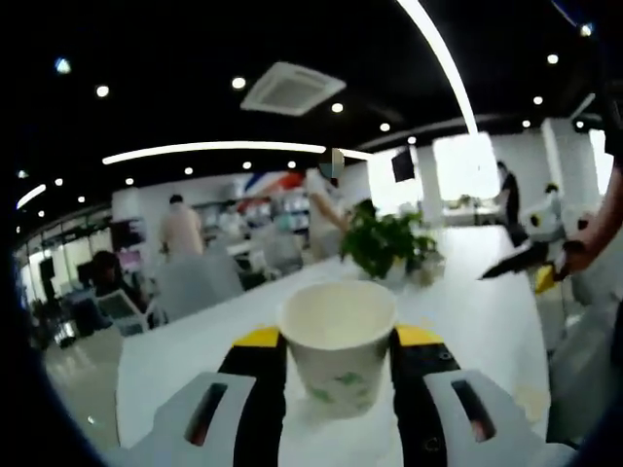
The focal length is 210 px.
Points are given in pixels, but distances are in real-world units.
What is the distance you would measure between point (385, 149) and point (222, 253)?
593.2cm

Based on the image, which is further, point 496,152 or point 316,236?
point 496,152

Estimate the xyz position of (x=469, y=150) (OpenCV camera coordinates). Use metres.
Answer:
(3.555, -2.331, 4.198)

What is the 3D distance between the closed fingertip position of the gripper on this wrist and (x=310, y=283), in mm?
921

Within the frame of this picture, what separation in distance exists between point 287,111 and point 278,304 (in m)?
2.48

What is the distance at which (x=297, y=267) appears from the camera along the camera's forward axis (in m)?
2.68

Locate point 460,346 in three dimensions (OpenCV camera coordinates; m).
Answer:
(0.301, 0.252, 0.374)

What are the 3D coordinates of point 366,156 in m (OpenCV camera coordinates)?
(1.008, -2.536, 5.911)

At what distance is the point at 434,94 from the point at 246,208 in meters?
5.01

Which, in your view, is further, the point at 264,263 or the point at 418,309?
the point at 264,263

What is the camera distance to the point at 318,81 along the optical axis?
1.72 m

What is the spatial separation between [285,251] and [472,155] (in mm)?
5056

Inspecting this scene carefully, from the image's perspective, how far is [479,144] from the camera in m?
3.97

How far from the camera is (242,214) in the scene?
5.00 meters

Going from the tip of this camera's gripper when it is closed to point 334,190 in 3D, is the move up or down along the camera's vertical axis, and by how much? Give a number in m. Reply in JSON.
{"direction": "up", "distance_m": 0.442}

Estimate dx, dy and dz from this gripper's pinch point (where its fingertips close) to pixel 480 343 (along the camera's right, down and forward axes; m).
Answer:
(0.351, 0.197, 0.230)

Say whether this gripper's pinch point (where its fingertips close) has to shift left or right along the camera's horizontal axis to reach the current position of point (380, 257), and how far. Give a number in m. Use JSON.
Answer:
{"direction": "right", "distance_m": 0.173}

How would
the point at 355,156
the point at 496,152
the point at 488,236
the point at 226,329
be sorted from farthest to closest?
1. the point at 355,156
2. the point at 496,152
3. the point at 488,236
4. the point at 226,329

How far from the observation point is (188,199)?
4012mm

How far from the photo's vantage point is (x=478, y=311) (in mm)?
480

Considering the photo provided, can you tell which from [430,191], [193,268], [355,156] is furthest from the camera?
[355,156]

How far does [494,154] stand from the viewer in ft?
12.34

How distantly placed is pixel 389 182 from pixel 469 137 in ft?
9.11

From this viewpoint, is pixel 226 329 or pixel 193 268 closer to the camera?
pixel 226 329

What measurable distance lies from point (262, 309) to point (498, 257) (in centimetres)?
115.0

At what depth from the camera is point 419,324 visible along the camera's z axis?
0.52 meters

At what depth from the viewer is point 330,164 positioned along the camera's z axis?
5.054 ft
